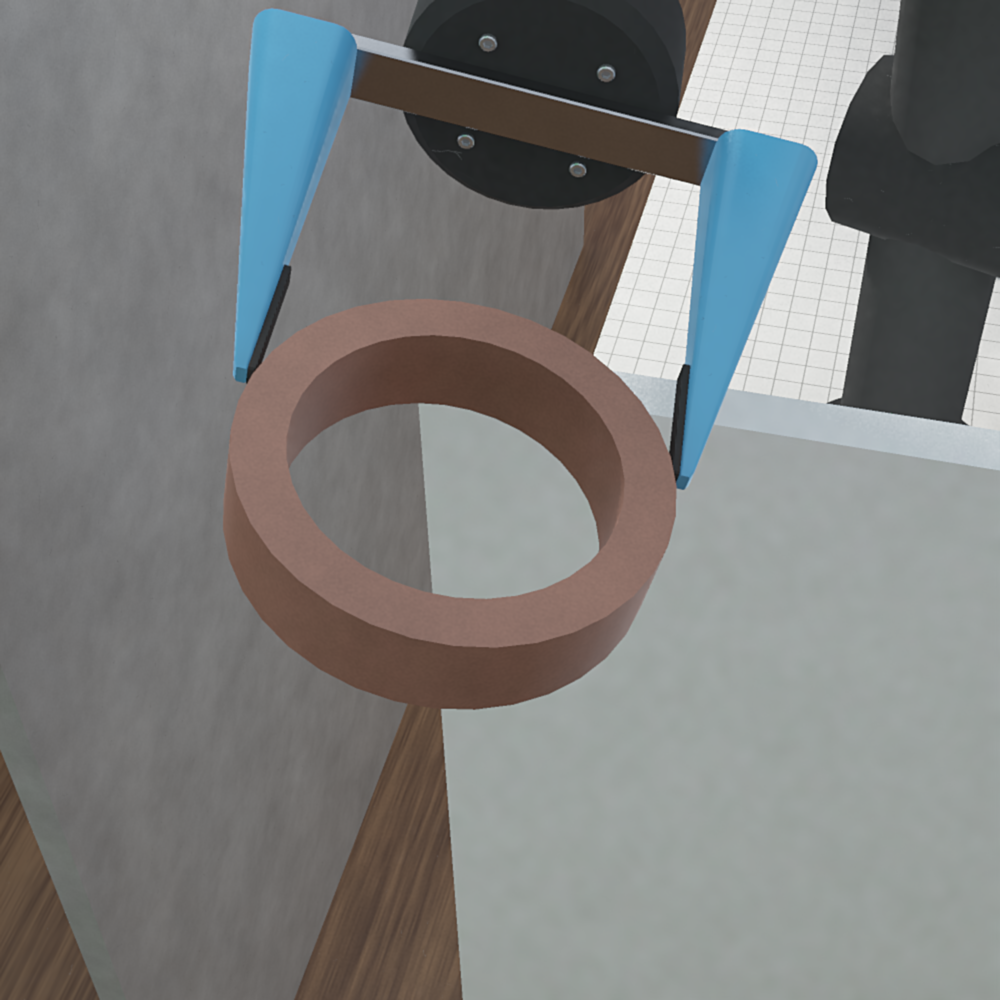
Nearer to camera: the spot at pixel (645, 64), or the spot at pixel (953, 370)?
The spot at pixel (645, 64) is nearer the lens.

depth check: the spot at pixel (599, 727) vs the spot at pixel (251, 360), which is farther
The more distant is the spot at pixel (599, 727).

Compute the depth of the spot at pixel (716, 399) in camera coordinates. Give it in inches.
15.6 in from the camera.

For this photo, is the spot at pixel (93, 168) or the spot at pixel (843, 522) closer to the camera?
The nearer one is the spot at pixel (843, 522).

